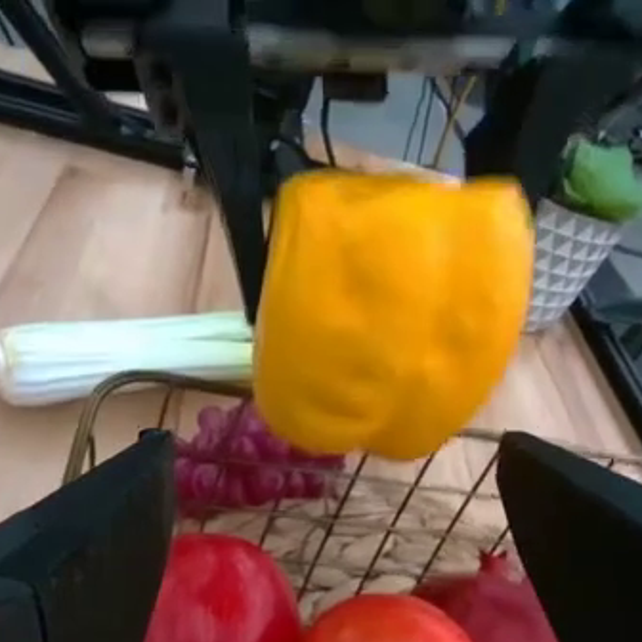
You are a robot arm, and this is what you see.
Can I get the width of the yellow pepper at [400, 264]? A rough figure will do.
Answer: 6 centimeters
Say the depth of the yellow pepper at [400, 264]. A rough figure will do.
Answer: 14 centimeters
